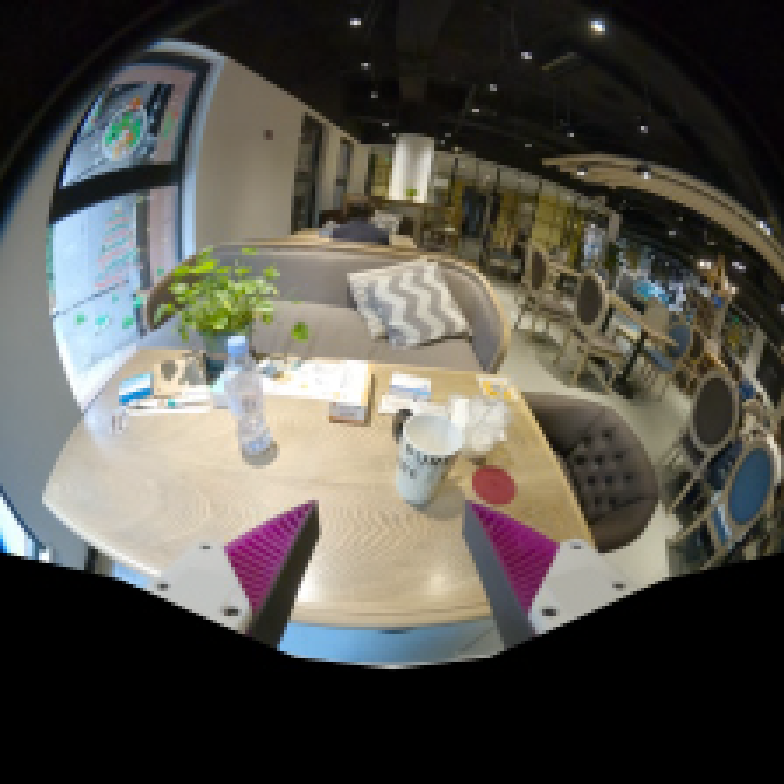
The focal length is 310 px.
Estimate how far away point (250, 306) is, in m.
0.64
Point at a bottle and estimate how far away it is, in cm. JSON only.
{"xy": [243, 386], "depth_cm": 41.8}
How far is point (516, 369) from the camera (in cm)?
250.7
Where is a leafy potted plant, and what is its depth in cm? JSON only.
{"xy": [215, 299], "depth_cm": 57.9}
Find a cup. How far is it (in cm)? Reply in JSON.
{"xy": [421, 453], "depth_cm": 40.6}
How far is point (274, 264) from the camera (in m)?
1.50
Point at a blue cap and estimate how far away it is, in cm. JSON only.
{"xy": [239, 344], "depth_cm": 40.3}
